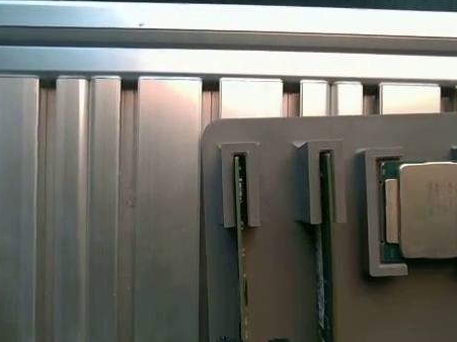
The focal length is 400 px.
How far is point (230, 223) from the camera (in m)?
0.17
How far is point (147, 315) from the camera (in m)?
0.20
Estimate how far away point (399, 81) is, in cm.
20.1
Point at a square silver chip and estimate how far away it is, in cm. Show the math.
Pixel: (439, 192)
Opposite edges: (440, 162), (440, 258)
Span in pixels = 258 - 162 = 96 px
True span ≈ 4.3 cm
Distance from the camera = focal length · true span / span in pixels = 400 · 4.3 / 96 = 17.9 cm
